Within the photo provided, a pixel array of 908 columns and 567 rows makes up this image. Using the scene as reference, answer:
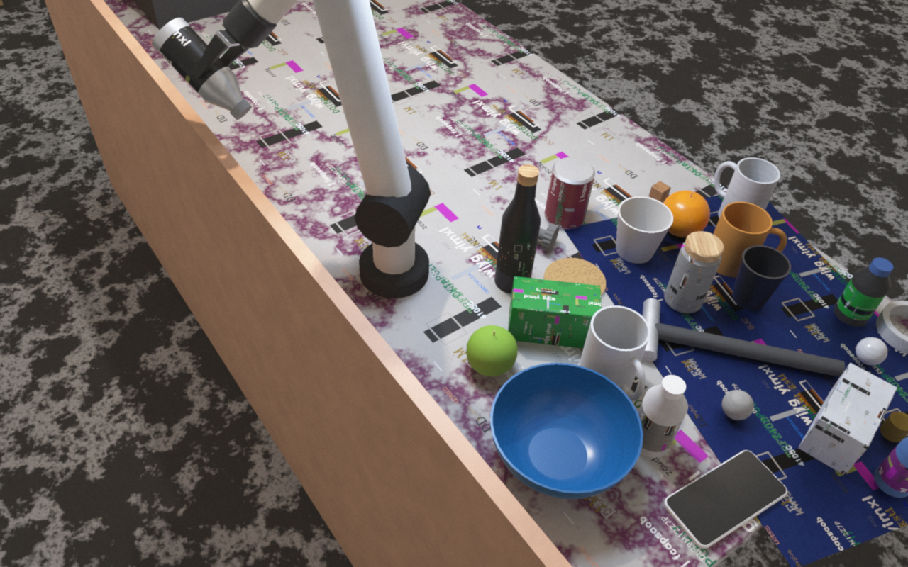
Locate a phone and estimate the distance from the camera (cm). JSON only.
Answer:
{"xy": [725, 498], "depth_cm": 99.0}

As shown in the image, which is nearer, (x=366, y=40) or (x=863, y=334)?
(x=366, y=40)

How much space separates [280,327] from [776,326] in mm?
797

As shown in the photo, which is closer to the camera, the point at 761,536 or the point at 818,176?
the point at 761,536

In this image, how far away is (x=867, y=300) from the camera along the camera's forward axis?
46.49 inches

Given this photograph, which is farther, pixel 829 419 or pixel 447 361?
pixel 447 361

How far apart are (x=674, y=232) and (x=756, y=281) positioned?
190 millimetres

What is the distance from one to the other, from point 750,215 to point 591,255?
274mm

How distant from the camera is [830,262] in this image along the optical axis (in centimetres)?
132.7

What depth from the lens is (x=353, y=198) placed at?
1.385m

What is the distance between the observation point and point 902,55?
3120mm

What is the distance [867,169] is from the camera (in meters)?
2.565

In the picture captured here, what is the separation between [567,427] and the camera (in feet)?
3.478

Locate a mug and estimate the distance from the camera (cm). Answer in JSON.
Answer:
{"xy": [747, 186], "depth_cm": 130.7}

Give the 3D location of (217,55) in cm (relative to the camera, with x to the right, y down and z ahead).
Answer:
(-32.1, -30.9, 102.4)

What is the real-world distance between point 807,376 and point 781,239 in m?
0.240

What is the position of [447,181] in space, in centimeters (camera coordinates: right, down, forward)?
(-1.3, -19.3, 143.2)

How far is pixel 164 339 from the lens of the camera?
192.0cm

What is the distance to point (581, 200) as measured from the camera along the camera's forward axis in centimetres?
130.4
